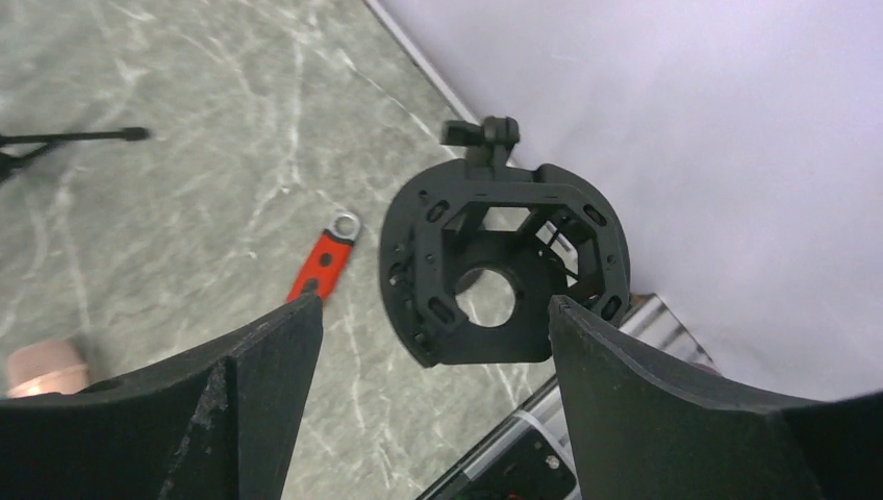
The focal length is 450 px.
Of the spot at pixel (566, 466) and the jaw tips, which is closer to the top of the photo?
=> the jaw tips
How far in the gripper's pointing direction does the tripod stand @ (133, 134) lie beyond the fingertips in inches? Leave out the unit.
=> 11.3
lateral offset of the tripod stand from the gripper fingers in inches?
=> 12.1 left
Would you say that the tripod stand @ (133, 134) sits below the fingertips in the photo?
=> no
